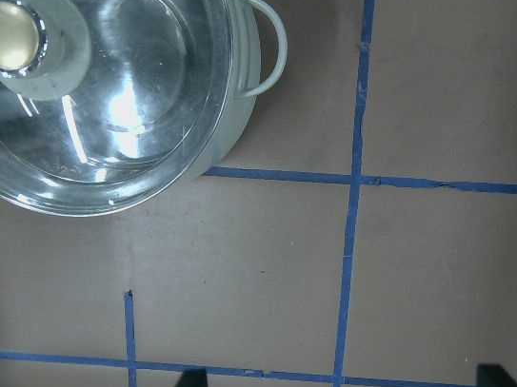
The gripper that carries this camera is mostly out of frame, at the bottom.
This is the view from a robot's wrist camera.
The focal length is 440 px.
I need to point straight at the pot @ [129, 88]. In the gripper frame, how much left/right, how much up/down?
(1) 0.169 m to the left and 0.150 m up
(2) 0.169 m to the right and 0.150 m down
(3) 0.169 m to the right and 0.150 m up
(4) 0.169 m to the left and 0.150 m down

(1)

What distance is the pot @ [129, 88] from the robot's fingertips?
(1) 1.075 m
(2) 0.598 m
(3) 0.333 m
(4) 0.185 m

(3)

